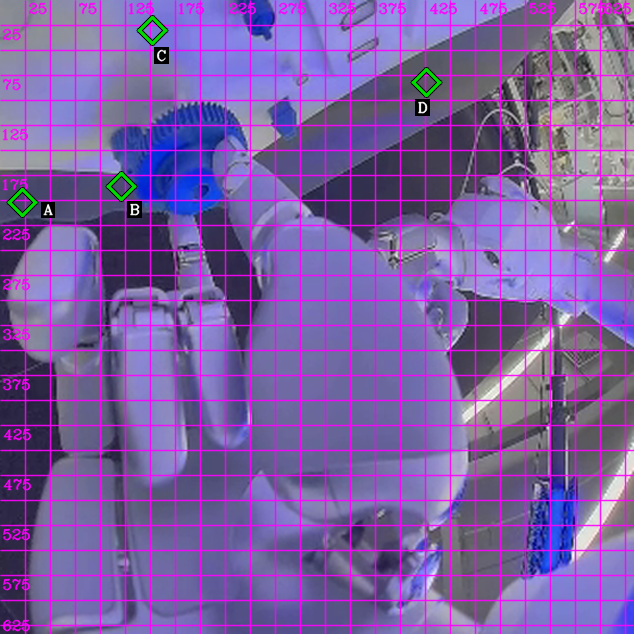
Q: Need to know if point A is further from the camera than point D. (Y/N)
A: N
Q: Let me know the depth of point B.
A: About 17.0 cm
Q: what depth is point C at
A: About 6.7 cm
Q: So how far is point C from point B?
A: About 14.4 cm
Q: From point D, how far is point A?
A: About 43.0 cm
